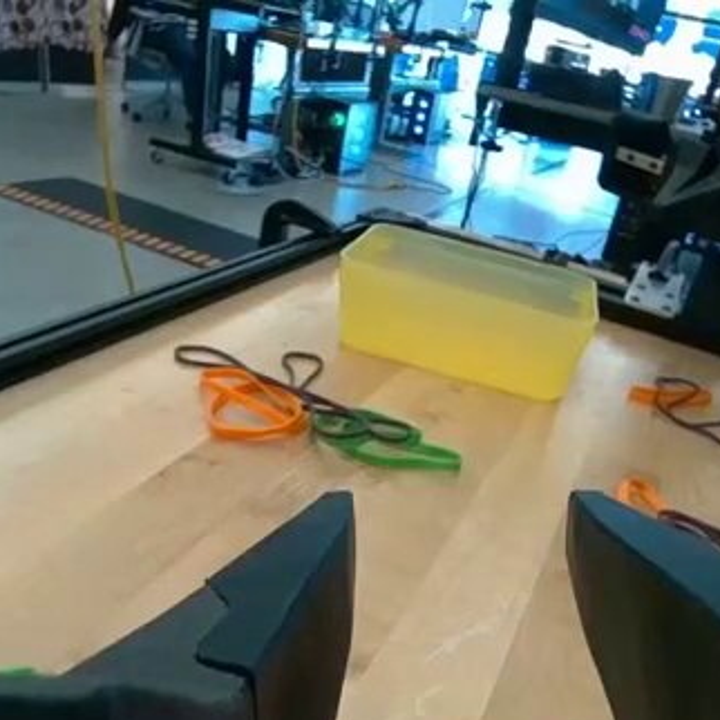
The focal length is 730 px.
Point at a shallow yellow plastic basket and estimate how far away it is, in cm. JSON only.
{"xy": [461, 309], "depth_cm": 50.1}
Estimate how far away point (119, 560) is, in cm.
30.5
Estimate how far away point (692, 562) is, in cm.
8.0
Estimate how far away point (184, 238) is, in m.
3.244
